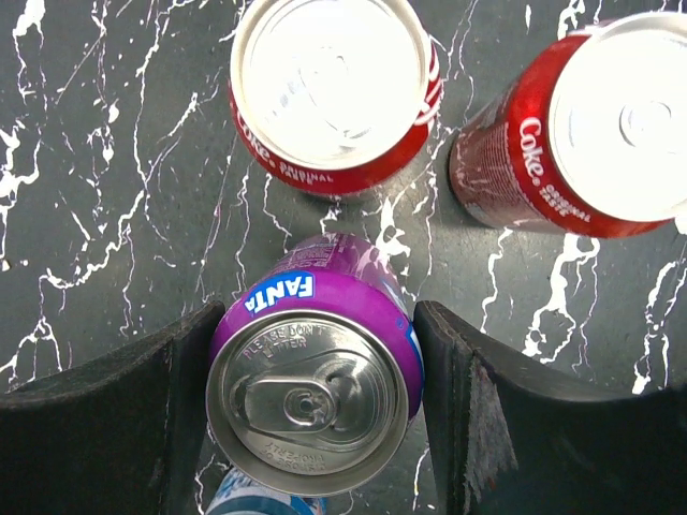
Query: Compute the depth of pixel (x=250, y=124) in camera coordinates. Reply in plain English.
Result: Around 4.5 inches.
Query: Is pixel (x=288, y=381) nearer the camera than pixel (x=522, y=452), or is it the reverse? Reply in plain English.
Result: Pixel (x=522, y=452) is closest.
Query: Need depth of pixel (x=315, y=46) from the camera. Reply in plain English.
Result: That's 4.5 inches.
Query: How far does the camera sit from pixel (x=58, y=457)? Reply in plain English.
Result: I'd estimate 2.4 inches.
Query: Give me the depth of pixel (x=27, y=470). Reply in plain English.
Result: Depth: 2.2 inches.
